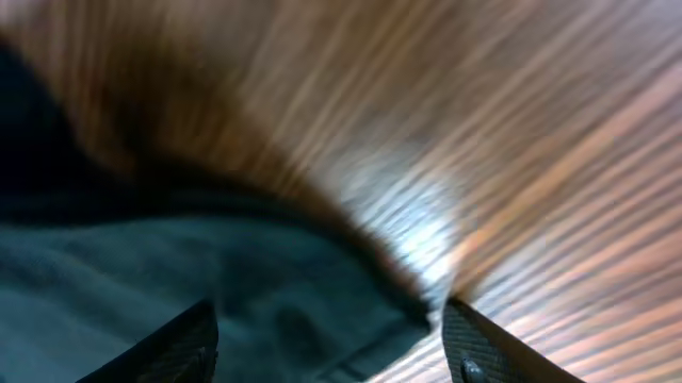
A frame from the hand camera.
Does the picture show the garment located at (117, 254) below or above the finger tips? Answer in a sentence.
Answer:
The garment located at (117, 254) appears above the finger tips in the picture.
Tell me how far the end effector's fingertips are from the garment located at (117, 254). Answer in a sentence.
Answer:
The distance separating the garment located at (117, 254) from the fingertips is 6.3 cm.
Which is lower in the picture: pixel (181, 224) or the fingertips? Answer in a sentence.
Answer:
The fingertips are lower in the picture.
